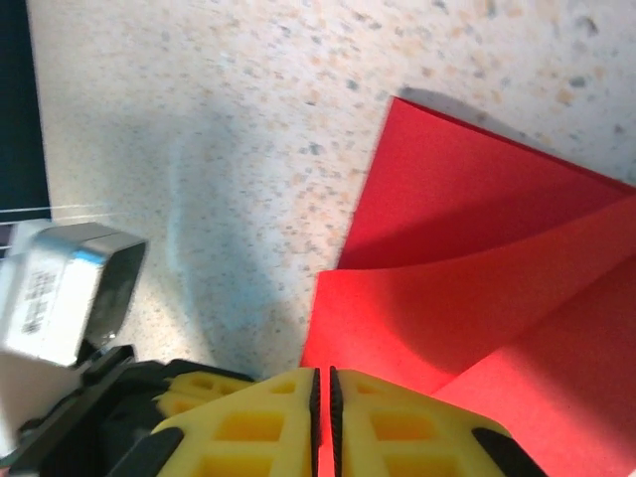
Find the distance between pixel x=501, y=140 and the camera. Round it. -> Maybe 9 centimetres.
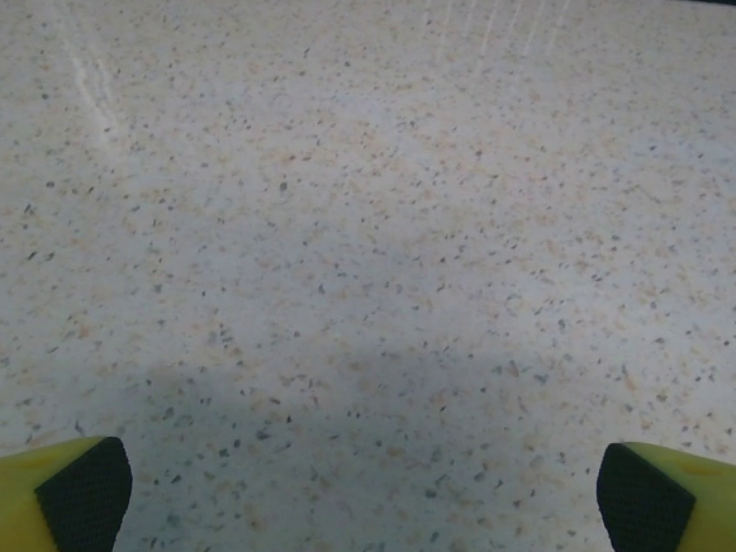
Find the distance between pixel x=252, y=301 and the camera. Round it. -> Maybe 18 centimetres.
